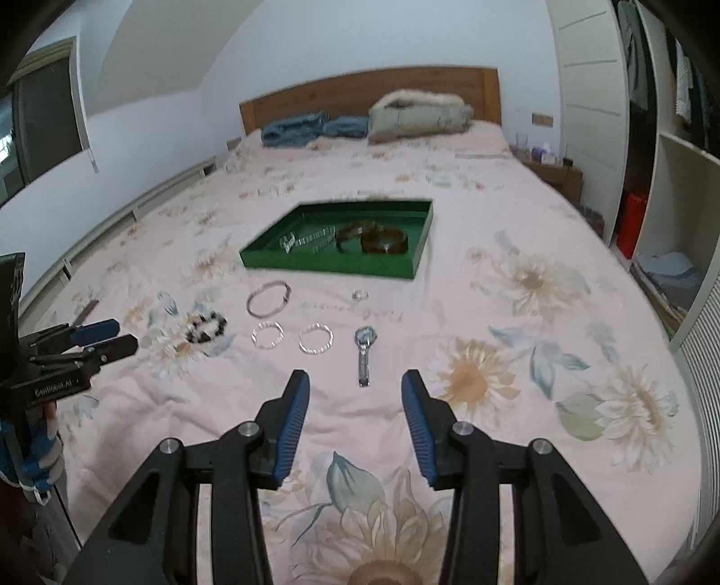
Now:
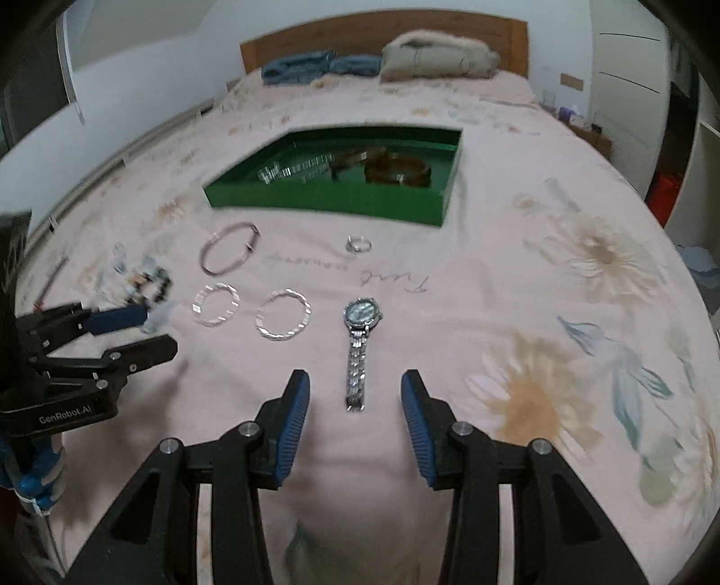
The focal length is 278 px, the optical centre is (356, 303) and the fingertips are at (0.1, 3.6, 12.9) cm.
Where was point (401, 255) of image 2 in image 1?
[387, 300]
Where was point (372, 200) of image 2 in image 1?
[367, 264]
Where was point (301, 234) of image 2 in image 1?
[320, 289]
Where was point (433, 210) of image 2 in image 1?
[407, 270]
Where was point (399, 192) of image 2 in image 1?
[385, 259]
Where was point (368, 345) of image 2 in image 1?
[369, 352]
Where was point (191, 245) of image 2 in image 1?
[236, 296]
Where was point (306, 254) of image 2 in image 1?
[326, 302]
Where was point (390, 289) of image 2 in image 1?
[381, 320]
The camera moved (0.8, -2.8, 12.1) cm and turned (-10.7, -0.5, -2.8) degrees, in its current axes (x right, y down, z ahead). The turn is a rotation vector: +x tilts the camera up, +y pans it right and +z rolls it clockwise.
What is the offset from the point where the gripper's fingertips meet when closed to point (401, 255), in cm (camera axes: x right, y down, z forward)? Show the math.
Match in image 1: (387, 300)
Lens distortion: small
With the camera's turn undone = (387, 300) rotated by (10.7, 0.5, 2.8) degrees = (391, 249)
Parallax in x = 391 - 401 = -10 px
Pixels from centre = 391 - 356 = 35 px
Depth = (focal length * move right - pixels from centre * move ahead) / parallax = (278 * 0.8 - 35 * 12.1) / (-10) = (222.4 - 423.5) / (-10) = -201.1 / (-10) = 20.1 cm
Right of the camera = (x - centre x) * depth / focal length = (401 - 356) * 20.1 / 278 = 3.3 cm
Down from the camera = (y - centre y) * depth / focal length = (255 - 303) * 20.1 / 278 = -3.5 cm
From the fingertips = (right, down, depth) - fingertips = (3.3, -3.5, 20.1) - (0.1, 3.6, 12.9) = (3.2, -7.1, 7.2) cm
Between the fingers? no
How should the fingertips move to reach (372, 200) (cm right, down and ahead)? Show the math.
Match in image 1: (367, 264)
Lens distortion: too large to triangulate
Depth: about 23.1 cm
Right of the camera: about 1.4 cm
Down from the camera: about -9.0 cm
From the fingertips = (right, down, depth) - fingertips = (1.4, -9.0, 23.1) - (0.1, 3.6, 12.9) = (1.3, -12.6, 10.2) cm
Between the fingers? no
